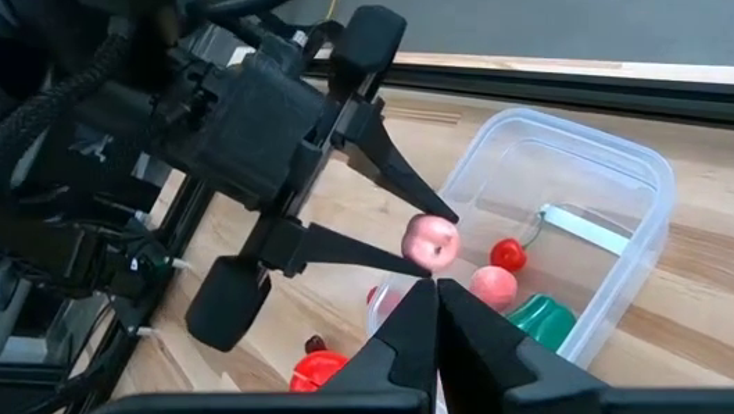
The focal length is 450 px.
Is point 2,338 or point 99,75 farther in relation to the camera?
point 2,338

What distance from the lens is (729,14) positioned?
3.615ft

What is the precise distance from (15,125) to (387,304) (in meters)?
0.206

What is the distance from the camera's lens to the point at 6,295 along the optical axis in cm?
92.0

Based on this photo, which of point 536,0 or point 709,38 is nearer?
point 709,38

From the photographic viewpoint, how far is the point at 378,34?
0.751ft

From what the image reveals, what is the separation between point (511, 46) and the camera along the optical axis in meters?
1.547

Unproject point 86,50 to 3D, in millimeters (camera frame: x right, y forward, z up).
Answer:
(-108, 183, 60)

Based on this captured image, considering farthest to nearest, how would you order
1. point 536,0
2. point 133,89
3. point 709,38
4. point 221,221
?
point 536,0, point 709,38, point 221,221, point 133,89

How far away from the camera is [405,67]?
47.3 centimetres

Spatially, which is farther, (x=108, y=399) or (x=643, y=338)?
(x=108, y=399)

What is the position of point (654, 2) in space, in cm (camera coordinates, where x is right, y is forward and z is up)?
(82.9, 124.9, 59.1)

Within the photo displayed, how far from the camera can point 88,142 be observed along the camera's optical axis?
103.8cm

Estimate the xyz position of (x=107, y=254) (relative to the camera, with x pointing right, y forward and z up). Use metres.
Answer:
(-0.349, 0.628, -0.065)

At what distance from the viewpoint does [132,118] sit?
0.712 ft

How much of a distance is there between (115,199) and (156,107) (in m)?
1.004

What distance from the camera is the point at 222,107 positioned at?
0.170 metres

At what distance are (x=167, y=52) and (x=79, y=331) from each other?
3510mm

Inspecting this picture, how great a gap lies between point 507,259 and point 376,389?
270 millimetres

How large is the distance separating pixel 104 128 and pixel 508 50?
1.543m

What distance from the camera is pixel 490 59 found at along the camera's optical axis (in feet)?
1.365

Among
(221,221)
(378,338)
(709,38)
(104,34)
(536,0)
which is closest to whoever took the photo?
(378,338)

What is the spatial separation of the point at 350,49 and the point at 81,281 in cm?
53.0
